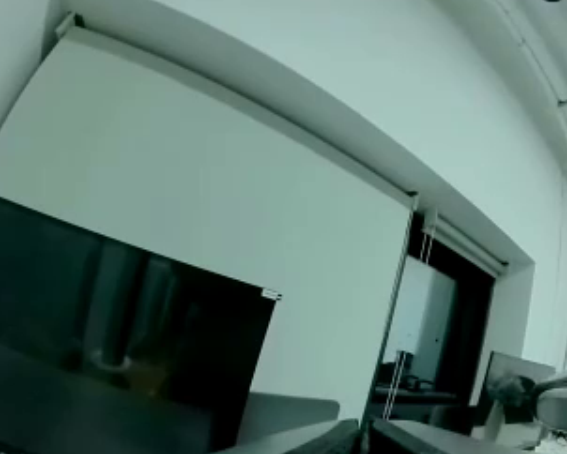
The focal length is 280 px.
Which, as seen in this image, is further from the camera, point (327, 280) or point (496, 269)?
point (496, 269)

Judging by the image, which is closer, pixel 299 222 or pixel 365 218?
pixel 299 222

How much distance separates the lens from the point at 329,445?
73 millimetres

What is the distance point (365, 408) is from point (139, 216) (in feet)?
3.08

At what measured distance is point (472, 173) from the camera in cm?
103.3

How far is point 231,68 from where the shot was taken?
0.81 m

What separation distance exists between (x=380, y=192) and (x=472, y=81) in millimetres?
831

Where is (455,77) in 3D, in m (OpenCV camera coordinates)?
(0.726, -0.719, 1.101)

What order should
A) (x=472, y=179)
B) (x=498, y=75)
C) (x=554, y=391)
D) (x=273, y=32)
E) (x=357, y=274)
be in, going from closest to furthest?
(x=554, y=391) → (x=273, y=32) → (x=357, y=274) → (x=472, y=179) → (x=498, y=75)

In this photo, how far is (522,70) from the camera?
1388 mm

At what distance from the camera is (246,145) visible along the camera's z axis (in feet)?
2.80

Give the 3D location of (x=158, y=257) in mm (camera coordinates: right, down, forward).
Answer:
(-171, 38, 391)

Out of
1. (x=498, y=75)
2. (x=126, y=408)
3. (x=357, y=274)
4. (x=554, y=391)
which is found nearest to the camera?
(x=554, y=391)

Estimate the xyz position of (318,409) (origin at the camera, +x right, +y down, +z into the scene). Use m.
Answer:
(0.063, 0.417, 0.563)

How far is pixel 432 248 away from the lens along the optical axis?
4.090 feet

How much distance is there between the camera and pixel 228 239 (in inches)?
31.16

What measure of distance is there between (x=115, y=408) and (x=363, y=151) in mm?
961

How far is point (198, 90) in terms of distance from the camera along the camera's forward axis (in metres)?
0.83

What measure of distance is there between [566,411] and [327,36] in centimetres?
103.2

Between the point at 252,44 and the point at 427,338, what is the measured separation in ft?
4.50

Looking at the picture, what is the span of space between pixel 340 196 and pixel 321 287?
313mm

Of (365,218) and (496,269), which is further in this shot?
(496,269)

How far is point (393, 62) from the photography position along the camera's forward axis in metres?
0.94
